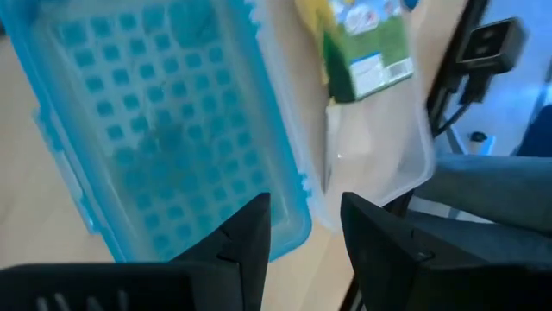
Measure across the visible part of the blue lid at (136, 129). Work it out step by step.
True size ≈ 15.0 cm
Edges: (60, 151), (272, 90)
Size in the image = sqrt((272 - 60)^2 + (151 - 90)^2) = 221 px
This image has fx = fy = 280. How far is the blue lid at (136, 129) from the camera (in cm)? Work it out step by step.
Depth = focal length * true size / size in the image = 280 * 15.0 / 221 = 19.0 cm
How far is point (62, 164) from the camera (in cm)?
18.2
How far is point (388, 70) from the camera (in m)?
0.232
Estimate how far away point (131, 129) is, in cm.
19.8
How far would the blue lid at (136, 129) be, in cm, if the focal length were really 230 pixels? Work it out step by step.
Depth = focal length * true size / size in the image = 230 * 15.0 / 221 = 15.6 cm
